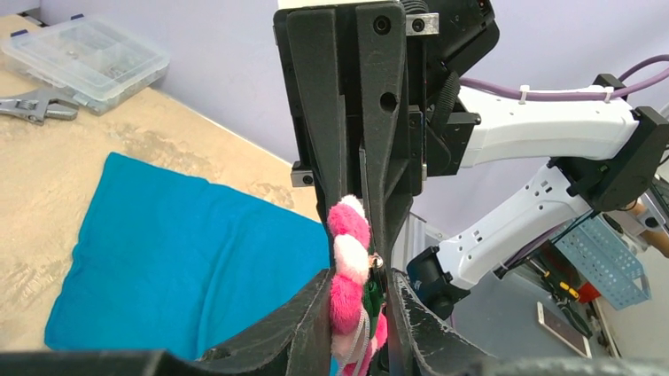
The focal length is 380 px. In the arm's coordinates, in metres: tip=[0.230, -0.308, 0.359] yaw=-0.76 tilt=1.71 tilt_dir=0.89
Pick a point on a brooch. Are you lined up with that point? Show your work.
Brooch: pixel (348, 257)
Spot straight below the gripper: (362, 277)
Offset right in the image ≈ -0.014 m
Offset up in the image ≈ -0.010 m (measured in the arm's xy plane; from this camera angle, the point appears above the landing spot)
Image right, in the arm's axes = (cos(yaw), sin(yaw)) = (cos(-0.76), sin(-0.76)) = (0.725, -0.689)
Image up, in the arm's axes = (-sin(yaw), cos(yaw)) = (0.689, 0.725)
Move = offset right · image right + offset up · image up = -0.014 · (0.725, -0.689) + (-0.010) · (0.689, 0.725) = (-0.017, 0.002) m
New position = tip + move = (0.230, -0.308) + (-0.017, 0.002) = (0.213, -0.306) m
Distance to move = √((-0.017)² + 0.002²) = 0.017 m
Lined up (within 0.02 m)? 0.017 < 0.02, so yes
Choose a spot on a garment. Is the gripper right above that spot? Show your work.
Garment: pixel (177, 257)
Spot straight below the gripper: (362, 277)
Offset right in the image ≈ -0.100 m
Offset up in the image ≈ 0.251 m
Image right, in the arm's axes = (cos(yaw), sin(yaw)) = (cos(-0.76), sin(-0.76)) = (0.725, -0.689)
Image up, in the arm's axes = (-sin(yaw), cos(yaw)) = (0.689, 0.725)
Move = offset right · image right + offset up · image up = -0.100 · (0.725, -0.689) + 0.251 · (0.689, 0.725) = (0.100, 0.251) m
New position = tip + move = (0.230, -0.308) + (0.100, 0.251) = (0.330, -0.057) m
Distance to move = √(0.100² + 0.251²) = 0.270 m
Lined up (within 0.02 m)? 0.270 ≥ 0.02, so no
